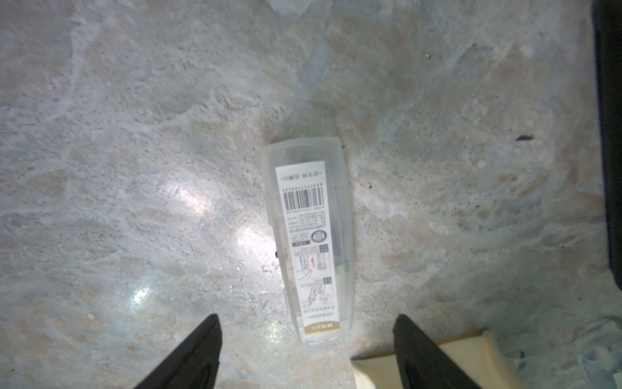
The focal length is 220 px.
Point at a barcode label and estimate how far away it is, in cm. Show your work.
Position in the image: (303, 199)
Opposite edges: (284, 201), (323, 196)
Size in the image = √((323 − 284)² + (201 − 196)²) = 39 px
Physical size ≈ 2.1 cm
Depth = focal length × physical size / size in the image = 220 × 2.1 / 39 = 11.8 cm
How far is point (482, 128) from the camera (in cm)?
12.6
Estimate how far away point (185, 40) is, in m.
0.103
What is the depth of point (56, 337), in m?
0.164
